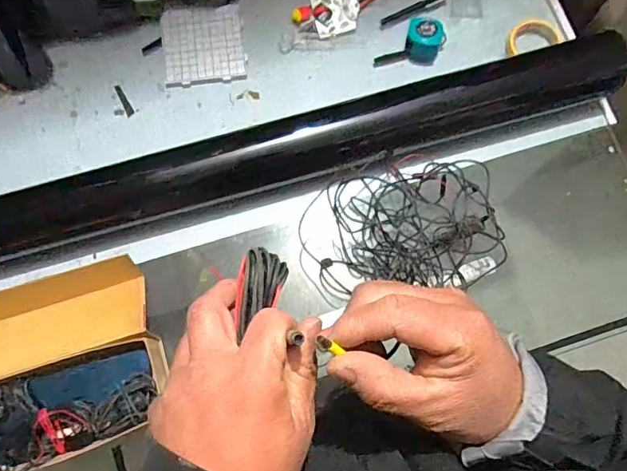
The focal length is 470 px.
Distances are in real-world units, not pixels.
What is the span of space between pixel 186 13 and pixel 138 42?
103 millimetres

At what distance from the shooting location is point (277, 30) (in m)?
0.902

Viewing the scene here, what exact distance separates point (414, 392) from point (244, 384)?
0.092 meters

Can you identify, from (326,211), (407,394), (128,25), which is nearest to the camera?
(407,394)

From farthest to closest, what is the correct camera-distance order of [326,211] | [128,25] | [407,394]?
[128,25], [326,211], [407,394]

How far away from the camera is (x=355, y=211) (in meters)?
0.800

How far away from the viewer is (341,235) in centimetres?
80.4

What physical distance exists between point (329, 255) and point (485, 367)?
564 millimetres

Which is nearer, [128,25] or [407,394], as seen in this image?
[407,394]

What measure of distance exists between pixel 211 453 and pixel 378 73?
2.637 feet

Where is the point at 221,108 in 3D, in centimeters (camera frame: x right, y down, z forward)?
(-17.0, -23.0, 88.0)

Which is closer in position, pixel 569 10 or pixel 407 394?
pixel 407 394

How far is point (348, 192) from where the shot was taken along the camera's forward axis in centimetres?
80.7

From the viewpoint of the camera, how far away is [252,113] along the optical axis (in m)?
0.880

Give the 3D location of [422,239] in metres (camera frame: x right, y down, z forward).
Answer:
(0.177, 0.008, 0.769)

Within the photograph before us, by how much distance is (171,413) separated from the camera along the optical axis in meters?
0.251

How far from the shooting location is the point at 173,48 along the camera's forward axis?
88.7 centimetres

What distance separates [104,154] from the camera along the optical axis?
87.3 centimetres

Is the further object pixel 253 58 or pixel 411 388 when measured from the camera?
pixel 253 58

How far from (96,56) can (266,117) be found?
1.059 feet

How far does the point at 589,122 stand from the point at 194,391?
92.1cm

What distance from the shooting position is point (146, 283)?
0.762 metres

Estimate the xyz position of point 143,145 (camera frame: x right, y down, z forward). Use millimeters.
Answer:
(-316, -163, 880)
